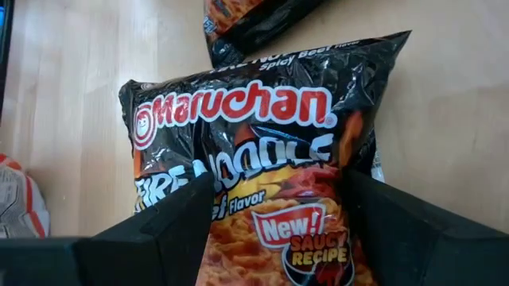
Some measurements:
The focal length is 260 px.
### How far away from the viewer does the dark Maruchan packet seen at x=262, y=151 sit? Report lengths in centimetres.
8.8 cm

### How far apart sideways are the gripper tips and the dark Maruchan packet seen at x=262, y=151, and in what direction? Report lengths in centimetres.
left 0.7 cm

